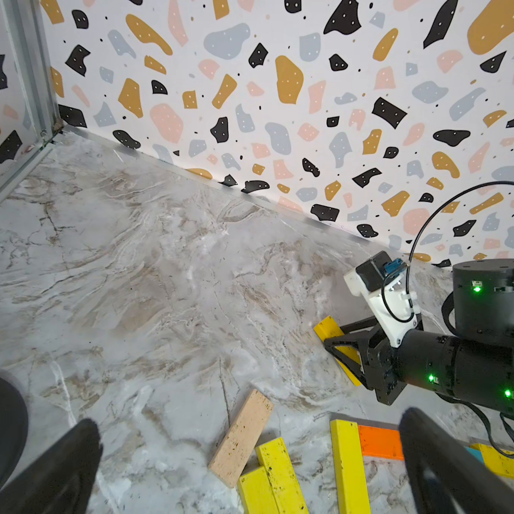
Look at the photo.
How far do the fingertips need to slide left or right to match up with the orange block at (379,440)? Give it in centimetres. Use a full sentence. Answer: I need to move sideways to line up with the orange block at (379,440), and the move is 16.8 centimetres to the right.
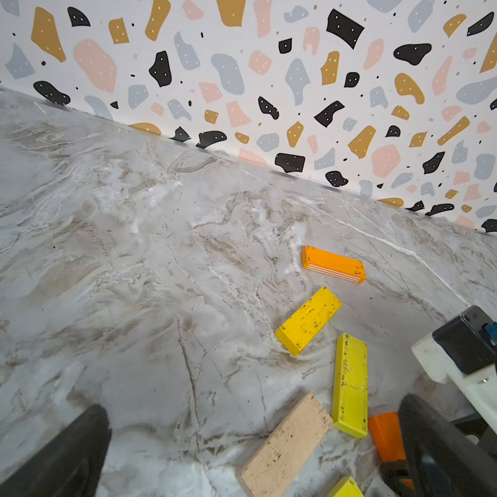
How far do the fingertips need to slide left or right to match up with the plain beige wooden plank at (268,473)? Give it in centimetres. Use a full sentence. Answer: I need to move sideways to line up with the plain beige wooden plank at (268,473), and the move is 1.9 centimetres to the right.
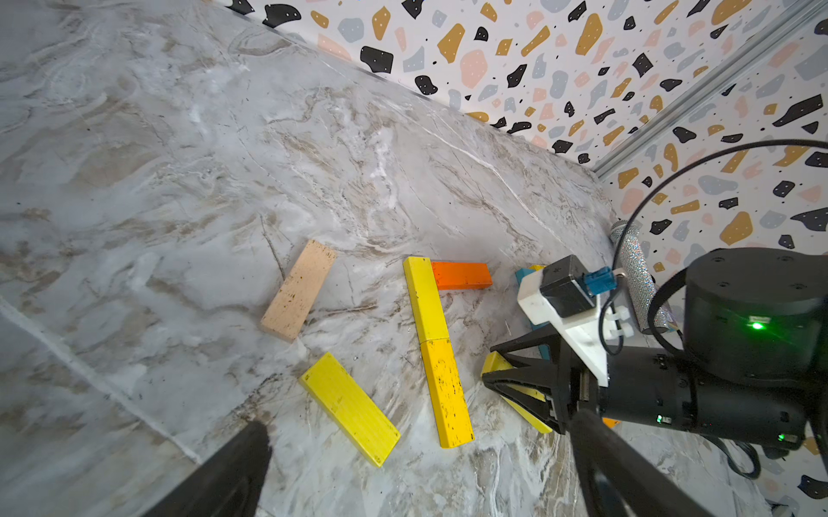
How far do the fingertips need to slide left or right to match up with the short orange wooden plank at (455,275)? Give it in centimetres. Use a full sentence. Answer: I need to move sideways to line up with the short orange wooden plank at (455,275), and the move is 5.5 centimetres to the right.
